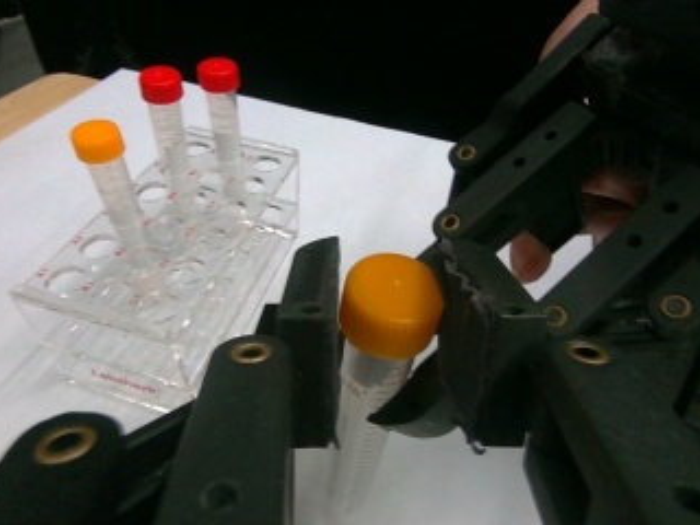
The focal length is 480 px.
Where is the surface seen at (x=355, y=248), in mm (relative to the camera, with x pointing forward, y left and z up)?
(345, -4, 10)

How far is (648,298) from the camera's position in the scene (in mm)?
97

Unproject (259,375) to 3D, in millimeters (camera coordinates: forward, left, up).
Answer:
(65, 12, -15)

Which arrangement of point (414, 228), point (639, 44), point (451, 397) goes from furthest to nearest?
point (414, 228) → point (639, 44) → point (451, 397)

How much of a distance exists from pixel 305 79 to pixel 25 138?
0.659 metres

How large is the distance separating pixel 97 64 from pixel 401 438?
1449mm

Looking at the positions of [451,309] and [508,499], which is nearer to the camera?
[451,309]

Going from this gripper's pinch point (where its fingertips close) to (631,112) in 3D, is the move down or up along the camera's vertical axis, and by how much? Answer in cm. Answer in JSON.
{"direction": "up", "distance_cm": 4.4}

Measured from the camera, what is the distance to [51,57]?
1282mm

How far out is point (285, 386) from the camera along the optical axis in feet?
0.208

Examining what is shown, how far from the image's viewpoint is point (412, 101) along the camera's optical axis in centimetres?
87.3

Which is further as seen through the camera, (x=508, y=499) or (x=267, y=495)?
(x=508, y=499)

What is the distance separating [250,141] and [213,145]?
2.3 cm

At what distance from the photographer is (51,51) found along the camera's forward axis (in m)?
1.269

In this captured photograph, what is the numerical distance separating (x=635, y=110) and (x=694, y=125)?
1.4 cm

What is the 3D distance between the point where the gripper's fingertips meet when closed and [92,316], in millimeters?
147

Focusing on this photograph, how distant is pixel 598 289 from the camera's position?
0.325ft

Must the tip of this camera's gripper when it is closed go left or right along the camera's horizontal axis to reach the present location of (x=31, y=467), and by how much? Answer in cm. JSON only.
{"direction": "left", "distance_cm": 4.5}

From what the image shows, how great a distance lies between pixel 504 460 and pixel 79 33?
4.820ft

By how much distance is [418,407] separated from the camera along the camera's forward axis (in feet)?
0.315

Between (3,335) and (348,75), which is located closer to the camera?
(3,335)

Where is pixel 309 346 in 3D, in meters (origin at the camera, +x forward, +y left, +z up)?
(0.074, 0.006, -0.013)

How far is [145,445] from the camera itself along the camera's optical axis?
6.4cm

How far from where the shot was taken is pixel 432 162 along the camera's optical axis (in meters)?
0.431

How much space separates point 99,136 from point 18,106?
0.384 metres

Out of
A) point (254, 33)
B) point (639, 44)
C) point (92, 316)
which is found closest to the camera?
point (639, 44)

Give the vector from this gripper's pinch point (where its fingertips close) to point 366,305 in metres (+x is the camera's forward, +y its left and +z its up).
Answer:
(-0.027, 0.006, 0.000)
